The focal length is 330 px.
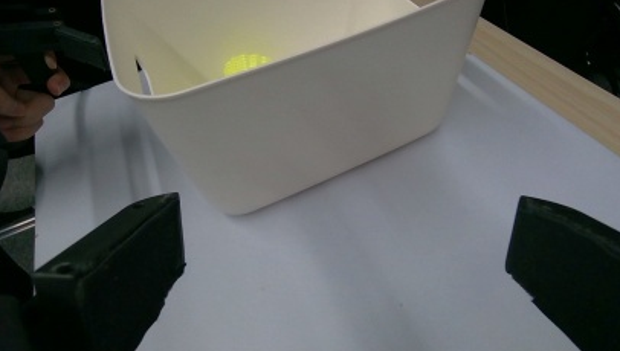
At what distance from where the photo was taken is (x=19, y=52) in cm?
26.3

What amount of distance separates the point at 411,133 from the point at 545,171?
12.2cm

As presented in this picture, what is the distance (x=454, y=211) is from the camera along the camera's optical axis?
0.916ft

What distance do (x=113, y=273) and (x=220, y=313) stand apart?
0.207m

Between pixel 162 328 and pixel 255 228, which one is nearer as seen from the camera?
pixel 162 328

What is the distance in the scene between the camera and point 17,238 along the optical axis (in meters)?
1.101

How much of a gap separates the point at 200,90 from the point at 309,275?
160 mm

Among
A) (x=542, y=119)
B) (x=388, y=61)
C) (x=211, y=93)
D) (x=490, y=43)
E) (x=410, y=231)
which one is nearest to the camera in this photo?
(x=211, y=93)

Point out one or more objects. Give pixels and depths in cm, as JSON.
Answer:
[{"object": "bin", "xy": [309, 110], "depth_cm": 22.0}]

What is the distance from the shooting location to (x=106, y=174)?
34.3cm

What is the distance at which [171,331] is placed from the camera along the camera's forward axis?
245 mm

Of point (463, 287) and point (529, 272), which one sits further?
point (463, 287)

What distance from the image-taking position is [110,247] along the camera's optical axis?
0.210 ft

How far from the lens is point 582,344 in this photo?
6.6 cm

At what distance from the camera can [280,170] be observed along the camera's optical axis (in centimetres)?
26.0

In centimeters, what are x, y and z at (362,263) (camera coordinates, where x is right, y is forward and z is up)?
(4.2, 26.1, -6.9)

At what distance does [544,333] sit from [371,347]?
4.54 inches

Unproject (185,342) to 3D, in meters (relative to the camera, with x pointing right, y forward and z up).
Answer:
(-0.091, 0.240, -0.122)
